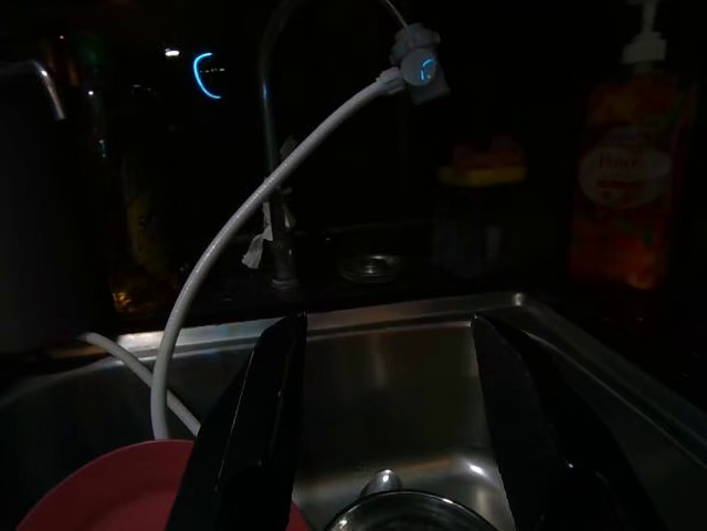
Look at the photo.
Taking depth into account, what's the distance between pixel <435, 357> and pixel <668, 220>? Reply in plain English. The estimated distance from pixel <668, 220> to pixel <435, 357> is 252 millimetres.
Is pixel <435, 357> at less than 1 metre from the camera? yep
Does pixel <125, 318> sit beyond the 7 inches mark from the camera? yep
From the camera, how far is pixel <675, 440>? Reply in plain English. Pixel <675, 440> lies at roughly 283 millimetres from the camera.
